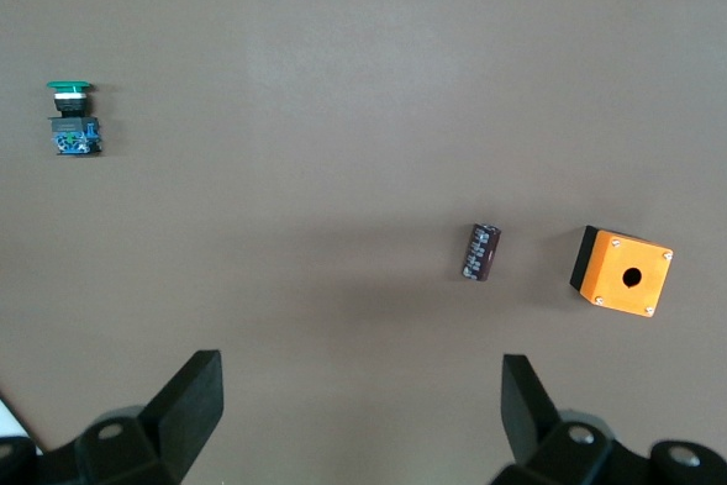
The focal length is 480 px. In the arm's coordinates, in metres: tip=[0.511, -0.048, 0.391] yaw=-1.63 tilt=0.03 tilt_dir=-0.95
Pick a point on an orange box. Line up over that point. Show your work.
Orange box: pixel (621, 269)
Spot straight below the gripper: (379, 209)
Gap right in the picture ≈ 0.262 m
Gap up in the picture ≈ -0.063 m
Picture right, in the arm's axes = (cos(yaw), sin(yaw)) = (cos(-1.63), sin(-1.63)) = (-0.059, -0.998)
Picture up, in the arm's axes = (-sin(yaw), cos(yaw)) = (0.998, -0.059)
Move = gap right · picture right + gap up · picture up = 0.262 · (-0.059, -0.998) + (-0.063) · (0.998, -0.059) = (-0.078, -0.258) m
New position = tip + move = (0.511, -0.048) + (-0.078, -0.258) = (0.433, -0.306) m
Length of the move = √((-0.078)² + (-0.258)²) = 0.270 m
Lined up already (within 0.02 m)? 0.270 ≥ 0.02, so no
